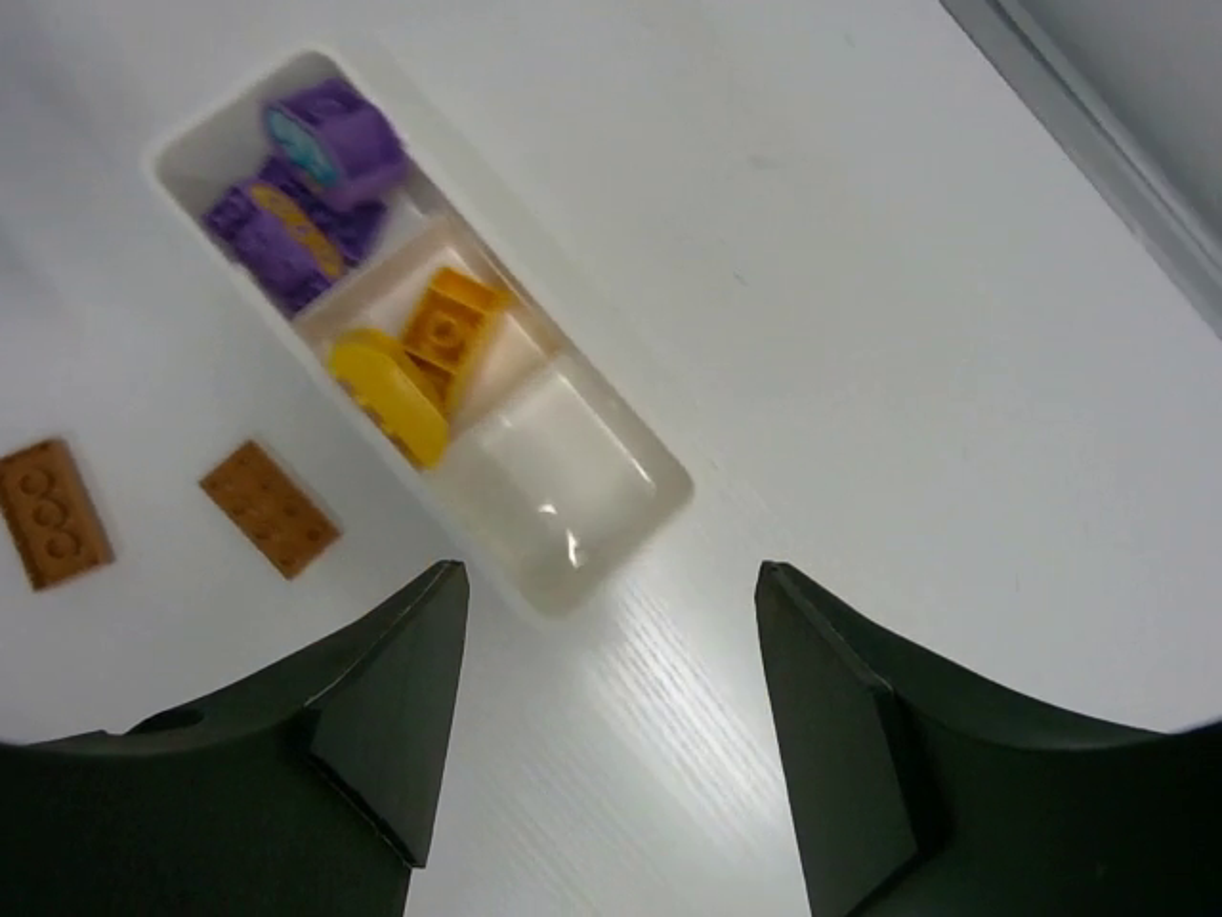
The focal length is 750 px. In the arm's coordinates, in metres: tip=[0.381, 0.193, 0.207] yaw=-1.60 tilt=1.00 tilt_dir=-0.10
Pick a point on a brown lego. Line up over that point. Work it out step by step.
Brown lego: at (249, 486)
Where the gripper would land: (571, 576)
Offset right in the picture ≈ -0.152 m
Offset up in the picture ≈ 0.044 m
Picture right, in the arm's axes = (cos(yaw), sin(yaw)) = (cos(-1.60), sin(-1.60)) = (-0.029, -1.000)
Picture up, in the arm's axes = (-sin(yaw), cos(yaw)) = (1.000, -0.029)
Move = offset right * picture right + offset up * picture up = -0.152 * (-0.029, -1.000) + 0.044 * (1.000, -0.029) = (0.048, 0.151) m
Target = tip + move = (0.381, 0.193) + (0.048, 0.151) = (0.429, 0.344) m
Distance to move = sqrt(0.048^2 + 0.151^2) = 0.158 m
Already lined up (within 0.02 m)? 0.158 >= 0.02, so no
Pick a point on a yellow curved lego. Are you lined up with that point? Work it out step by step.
Yellow curved lego: at (371, 363)
Where the gripper would land: (571, 576)
Offset right in the picture ≈ -0.081 m
Offset up in the picture ≈ 0.084 m
Picture right, in the arm's axes = (cos(yaw), sin(yaw)) = (cos(-1.60), sin(-1.60)) = (-0.029, -1.000)
Picture up, in the arm's axes = (-sin(yaw), cos(yaw)) = (1.000, -0.029)
Move = offset right * picture right + offset up * picture up = -0.081 * (-0.029, -1.000) + 0.084 * (1.000, -0.029) = (0.086, 0.079) m
Target = tip + move = (0.381, 0.193) + (0.086, 0.079) = (0.467, 0.272) m
Distance to move = sqrt(0.086^2 + 0.079^2) = 0.117 m
Lined up (within 0.02 m)? 0.117 >= 0.02, so no
